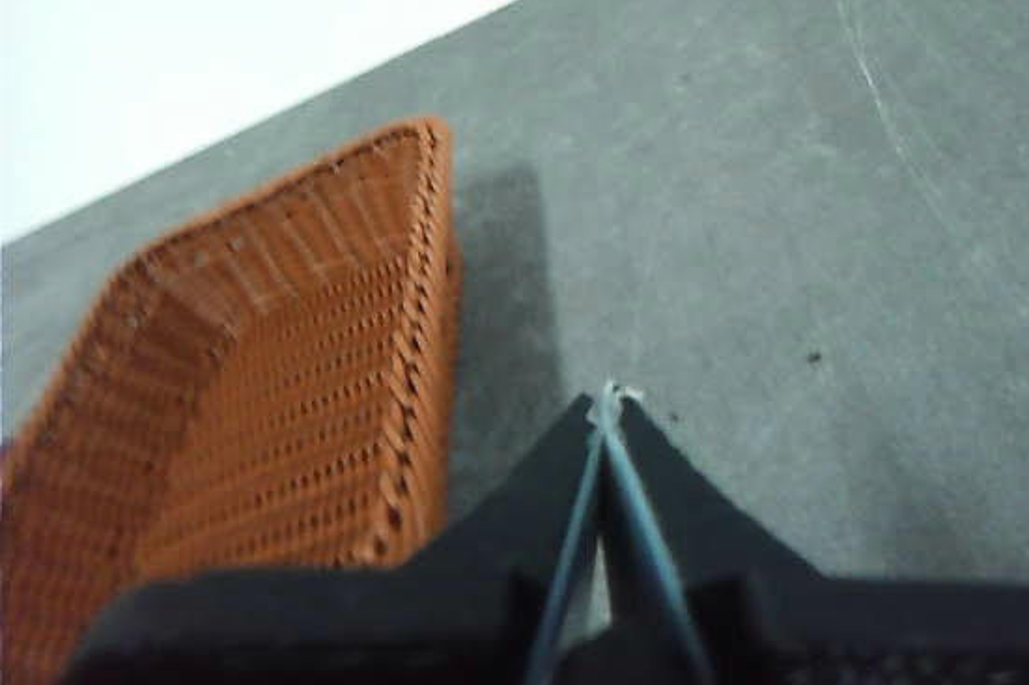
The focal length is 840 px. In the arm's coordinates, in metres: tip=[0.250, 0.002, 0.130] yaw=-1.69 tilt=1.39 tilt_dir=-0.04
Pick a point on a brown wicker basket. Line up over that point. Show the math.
Brown wicker basket: pixel (262, 383)
Where the gripper would land: below the picture
Gap right in the picture ≈ -0.215 m
Gap up in the picture ≈ 0.199 m
Picture right, in the arm's axes = (cos(yaw), sin(yaw)) = (cos(-1.69), sin(-1.69)) = (-0.119, -0.993)
Picture up, in the arm's axes = (-sin(yaw), cos(yaw)) = (0.993, -0.119)
Move = gap right × picture right + gap up × picture up = -0.215 × (-0.119, -0.993) + 0.199 × (0.993, -0.119) = (0.223, 0.190) m
New position = tip + move = (0.250, 0.002) + (0.223, 0.190) = (0.473, 0.192) m
Distance to move = √(0.223² + 0.190²) = 0.293 m
Lined up before moving (within 0.02 m)? 0.293 ≥ 0.02, so no
